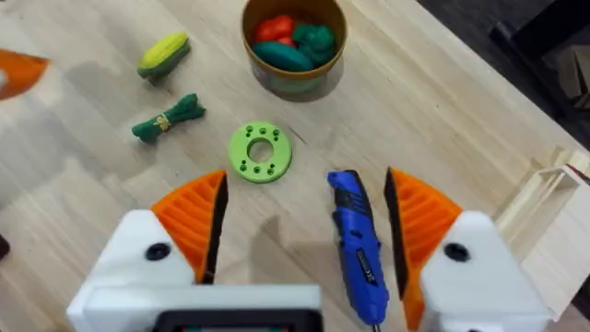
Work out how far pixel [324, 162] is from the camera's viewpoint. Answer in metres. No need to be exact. 0.50 metres
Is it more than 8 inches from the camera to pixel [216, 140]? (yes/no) yes
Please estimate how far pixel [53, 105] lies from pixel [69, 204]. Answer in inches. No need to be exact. 6 inches
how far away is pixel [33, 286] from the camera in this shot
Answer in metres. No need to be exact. 0.44 metres
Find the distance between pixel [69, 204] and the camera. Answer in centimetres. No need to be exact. 46 centimetres
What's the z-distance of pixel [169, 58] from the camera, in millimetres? 493 millimetres
